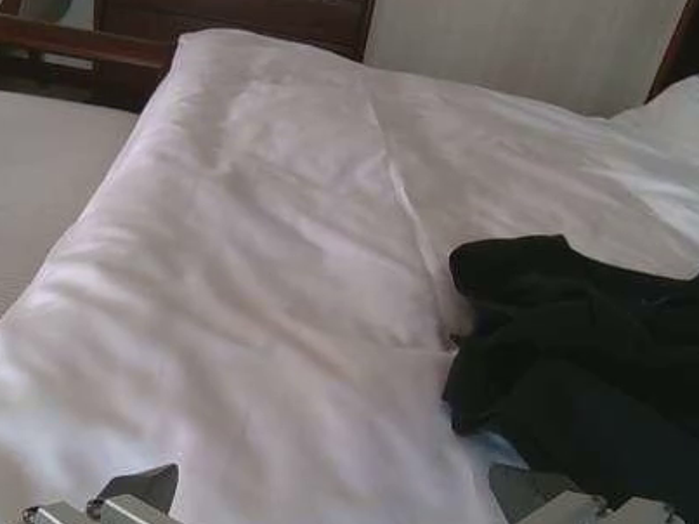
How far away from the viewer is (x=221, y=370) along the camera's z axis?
0.384 metres

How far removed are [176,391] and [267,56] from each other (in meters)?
1.126

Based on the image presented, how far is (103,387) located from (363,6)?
2855mm

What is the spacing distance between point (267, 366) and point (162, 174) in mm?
344

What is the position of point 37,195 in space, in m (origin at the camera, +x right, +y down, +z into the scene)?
(-0.464, -0.099, 0.995)

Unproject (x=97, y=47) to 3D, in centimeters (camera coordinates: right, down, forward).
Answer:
(-55.7, -47.3, 151.6)

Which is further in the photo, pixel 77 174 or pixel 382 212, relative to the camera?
pixel 77 174

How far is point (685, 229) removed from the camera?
896mm

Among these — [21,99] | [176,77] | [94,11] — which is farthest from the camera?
[94,11]

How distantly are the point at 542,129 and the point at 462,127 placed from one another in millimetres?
236

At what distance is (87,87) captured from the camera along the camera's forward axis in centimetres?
306.9

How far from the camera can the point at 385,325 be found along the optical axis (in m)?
0.494

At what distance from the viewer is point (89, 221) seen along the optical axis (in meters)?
0.589

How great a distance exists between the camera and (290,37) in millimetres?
2989

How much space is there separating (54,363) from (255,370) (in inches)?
4.43

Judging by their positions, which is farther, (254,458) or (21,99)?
(21,99)

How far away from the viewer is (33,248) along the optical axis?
2.771 ft

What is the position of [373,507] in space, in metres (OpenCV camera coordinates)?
(0.012, 0.116, 0.317)

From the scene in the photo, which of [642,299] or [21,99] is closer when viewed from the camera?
[642,299]

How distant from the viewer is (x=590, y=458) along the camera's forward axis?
34.4cm

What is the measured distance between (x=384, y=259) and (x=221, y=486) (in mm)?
310

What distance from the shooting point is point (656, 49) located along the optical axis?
3.654 metres

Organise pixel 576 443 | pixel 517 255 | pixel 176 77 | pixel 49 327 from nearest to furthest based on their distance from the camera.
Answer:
1. pixel 576 443
2. pixel 49 327
3. pixel 517 255
4. pixel 176 77
